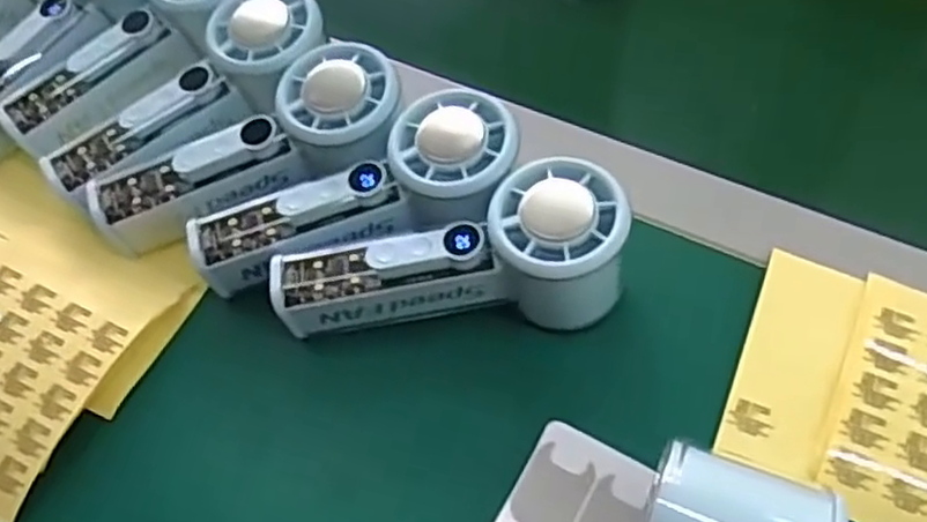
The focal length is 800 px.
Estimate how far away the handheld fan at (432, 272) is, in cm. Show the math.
Endpoints: (269, 261), (621, 252)
True size ≈ 15.5 cm
Size in pixels = sqrt((621 - 269)^2 + (261 - 252)^2) = 352 px
Distance from the camera = focal length * true size / size in pixels = 800 * 15.5 / 352 = 35.2 cm
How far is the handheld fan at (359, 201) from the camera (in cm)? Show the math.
Endpoints: (209, 287), (517, 125)
True size ≈ 15.9 cm
Size in pixels = sqrt((517 - 209)^2 + (287 - 125)^2) = 348 px
Distance from the camera = focal length * true size / size in pixels = 800 * 15.9 / 348 = 36.6 cm
